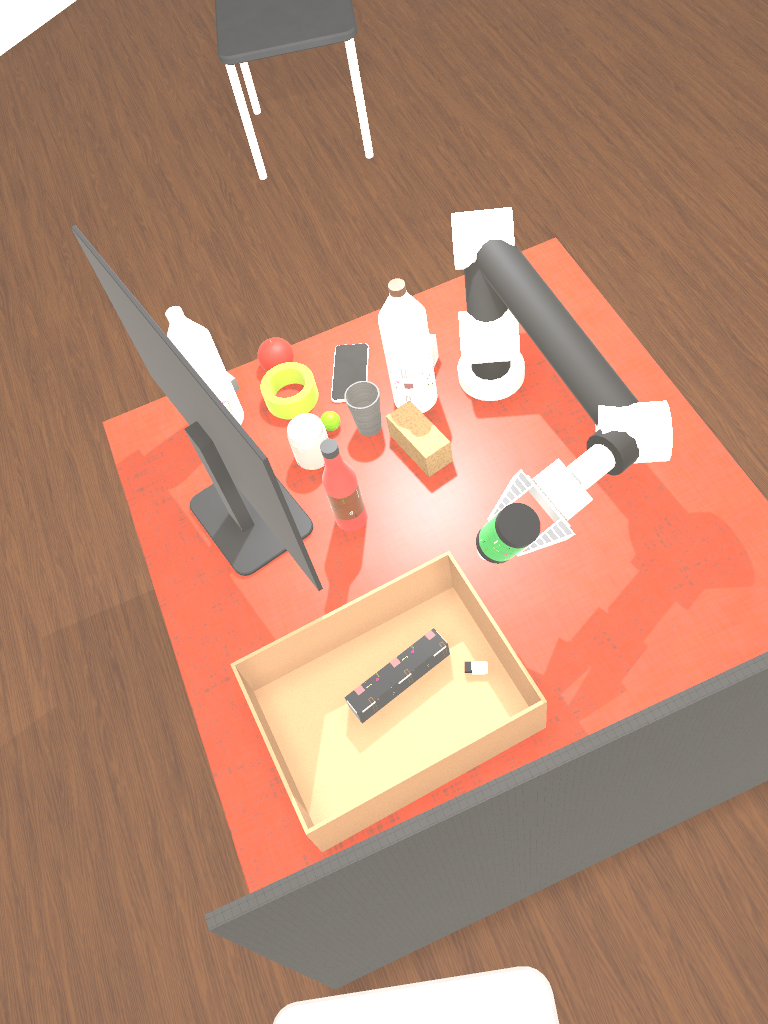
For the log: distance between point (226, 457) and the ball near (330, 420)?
0.36 m
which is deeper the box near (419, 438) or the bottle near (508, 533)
the box
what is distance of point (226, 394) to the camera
1.79 m
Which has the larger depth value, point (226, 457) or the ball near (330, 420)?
the ball near (330, 420)
